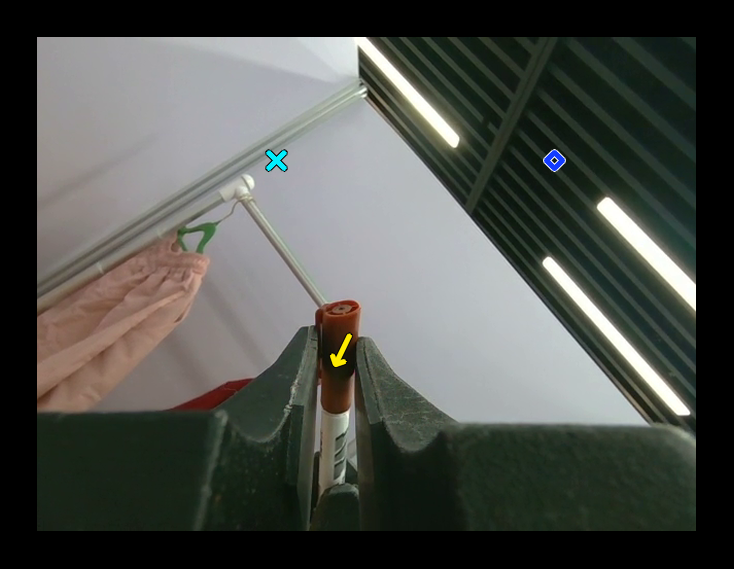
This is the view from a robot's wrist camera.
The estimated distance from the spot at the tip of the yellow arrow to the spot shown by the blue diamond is 238.9 cm.
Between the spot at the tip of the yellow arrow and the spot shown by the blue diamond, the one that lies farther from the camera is the spot shown by the blue diamond.
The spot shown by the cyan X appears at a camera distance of 102.8 cm.
